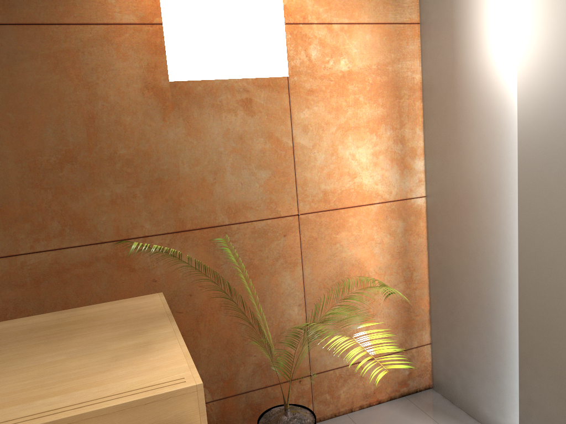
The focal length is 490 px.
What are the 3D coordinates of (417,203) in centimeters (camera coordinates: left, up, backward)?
(-78, 5, -286)

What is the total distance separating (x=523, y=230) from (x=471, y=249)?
52 centimetres

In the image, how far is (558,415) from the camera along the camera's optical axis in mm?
2045

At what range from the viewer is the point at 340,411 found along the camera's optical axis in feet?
9.33

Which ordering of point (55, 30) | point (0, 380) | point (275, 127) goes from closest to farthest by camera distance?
point (0, 380) < point (55, 30) < point (275, 127)

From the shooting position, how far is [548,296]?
201cm

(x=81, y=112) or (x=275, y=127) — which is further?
(x=275, y=127)

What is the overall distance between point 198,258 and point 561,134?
5.49ft

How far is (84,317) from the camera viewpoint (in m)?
2.13

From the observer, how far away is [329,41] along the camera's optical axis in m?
2.55

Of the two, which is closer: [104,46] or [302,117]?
[104,46]

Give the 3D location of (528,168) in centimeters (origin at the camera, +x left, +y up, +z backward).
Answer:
(-100, 18, -200)

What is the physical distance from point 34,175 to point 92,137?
0.30 meters

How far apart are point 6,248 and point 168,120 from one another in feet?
2.97

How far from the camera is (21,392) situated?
1.50 meters

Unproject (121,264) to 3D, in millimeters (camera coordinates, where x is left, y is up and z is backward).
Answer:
(763, -249, -2314)

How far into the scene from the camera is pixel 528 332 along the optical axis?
2108 mm

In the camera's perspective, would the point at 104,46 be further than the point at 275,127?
No

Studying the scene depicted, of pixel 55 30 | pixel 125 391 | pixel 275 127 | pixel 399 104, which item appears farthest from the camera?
pixel 399 104

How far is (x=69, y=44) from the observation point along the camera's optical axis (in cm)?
213

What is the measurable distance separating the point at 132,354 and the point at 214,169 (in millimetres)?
1017

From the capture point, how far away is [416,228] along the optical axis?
2878 millimetres

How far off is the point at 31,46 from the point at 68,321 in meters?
1.18
